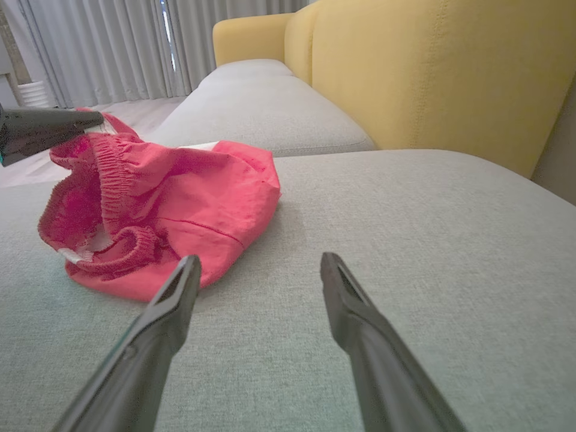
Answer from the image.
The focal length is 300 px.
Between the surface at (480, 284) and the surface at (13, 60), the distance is 379.7 cm.
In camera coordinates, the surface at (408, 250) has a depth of 25.6 cm.
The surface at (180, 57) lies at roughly 328.1 cm from the camera.
